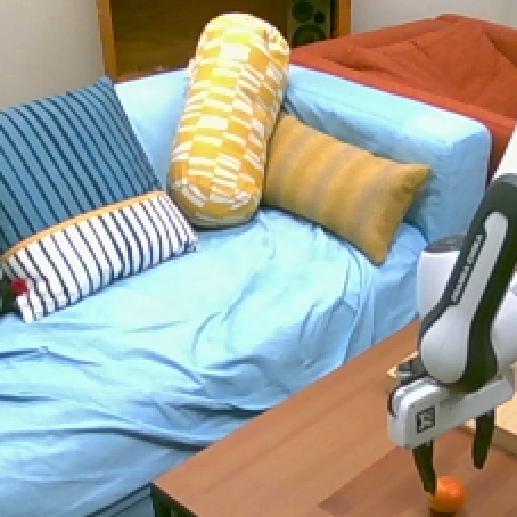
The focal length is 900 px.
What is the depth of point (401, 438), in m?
1.142
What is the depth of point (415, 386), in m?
1.139
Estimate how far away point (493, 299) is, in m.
0.932
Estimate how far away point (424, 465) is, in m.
1.203
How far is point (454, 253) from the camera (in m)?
1.059
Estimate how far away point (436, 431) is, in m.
1.170
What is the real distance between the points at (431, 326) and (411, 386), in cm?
15.5
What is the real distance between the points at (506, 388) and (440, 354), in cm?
26.5
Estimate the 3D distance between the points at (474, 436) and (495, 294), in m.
0.365
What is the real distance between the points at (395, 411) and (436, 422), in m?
0.064
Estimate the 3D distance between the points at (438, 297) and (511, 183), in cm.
21.9
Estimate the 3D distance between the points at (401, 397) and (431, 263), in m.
0.174
